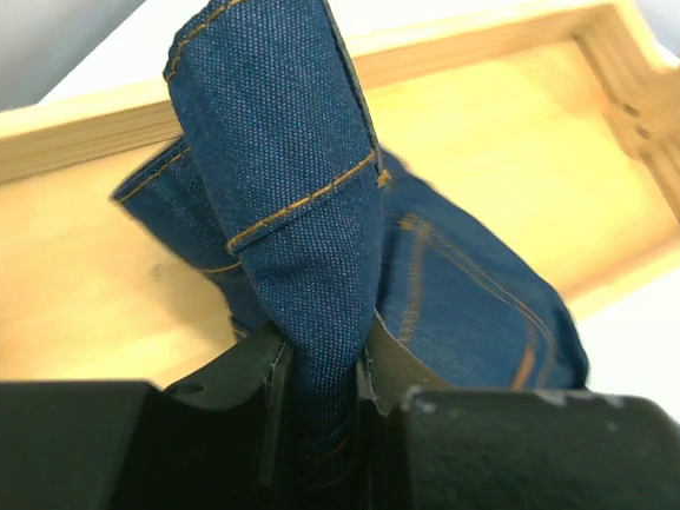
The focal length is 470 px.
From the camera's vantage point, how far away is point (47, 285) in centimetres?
27.1

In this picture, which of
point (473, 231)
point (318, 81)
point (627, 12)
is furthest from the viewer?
point (627, 12)

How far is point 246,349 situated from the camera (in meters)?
0.10

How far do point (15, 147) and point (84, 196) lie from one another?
4.5 centimetres

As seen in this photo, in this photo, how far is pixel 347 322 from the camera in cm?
10.1

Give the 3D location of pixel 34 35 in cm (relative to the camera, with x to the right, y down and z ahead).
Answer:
(-20.0, -14.4, 30.2)

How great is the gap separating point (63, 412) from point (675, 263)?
39.5cm

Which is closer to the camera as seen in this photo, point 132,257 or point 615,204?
point 132,257

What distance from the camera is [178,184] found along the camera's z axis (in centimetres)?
12.7

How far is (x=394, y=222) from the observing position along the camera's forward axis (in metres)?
0.31

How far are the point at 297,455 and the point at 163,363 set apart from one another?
195 mm

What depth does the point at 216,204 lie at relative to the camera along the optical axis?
0.339 ft

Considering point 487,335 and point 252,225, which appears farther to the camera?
point 487,335

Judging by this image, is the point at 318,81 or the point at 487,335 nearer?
the point at 318,81

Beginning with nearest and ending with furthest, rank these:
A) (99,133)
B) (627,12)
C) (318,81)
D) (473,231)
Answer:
(318,81) < (99,133) < (473,231) < (627,12)

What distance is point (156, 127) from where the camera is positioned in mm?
290

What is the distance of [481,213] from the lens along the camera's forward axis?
0.35 m

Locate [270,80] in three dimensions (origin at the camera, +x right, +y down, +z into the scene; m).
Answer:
(-0.014, -0.034, 0.090)

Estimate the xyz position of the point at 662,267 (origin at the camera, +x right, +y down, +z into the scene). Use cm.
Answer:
(23.1, 0.9, 32.5)

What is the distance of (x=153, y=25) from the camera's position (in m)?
0.33

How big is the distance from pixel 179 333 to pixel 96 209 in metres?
0.09

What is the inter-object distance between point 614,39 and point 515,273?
0.25 metres

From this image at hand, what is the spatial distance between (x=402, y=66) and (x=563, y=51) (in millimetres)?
181
